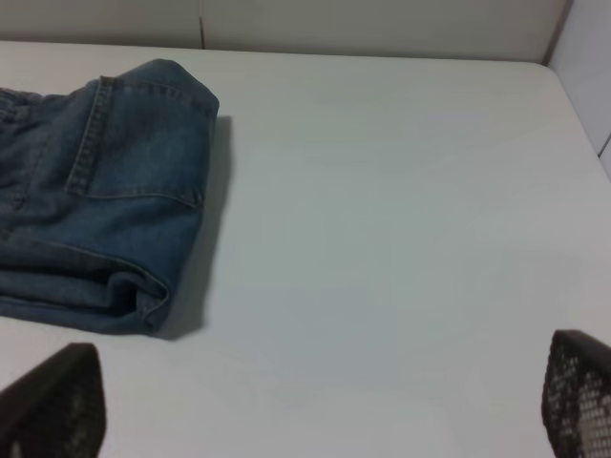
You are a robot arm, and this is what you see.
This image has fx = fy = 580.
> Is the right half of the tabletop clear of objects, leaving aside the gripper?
Yes, it's clear
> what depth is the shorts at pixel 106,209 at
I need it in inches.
17.8 inches
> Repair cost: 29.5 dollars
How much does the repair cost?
The repair costs 29.5 dollars.
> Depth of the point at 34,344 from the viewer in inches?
16.1 inches
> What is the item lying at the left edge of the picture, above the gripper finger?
A folded denim garment
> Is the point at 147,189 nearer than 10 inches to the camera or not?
no
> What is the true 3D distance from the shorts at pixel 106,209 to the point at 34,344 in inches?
4.4 inches
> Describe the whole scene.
A folded blue denim garment lies on the left side of a plain white table. The rest of the tabletop is empty, with a pale grey surface behind it. Two dark gripper fingertips show at the lower left and lower right edges.
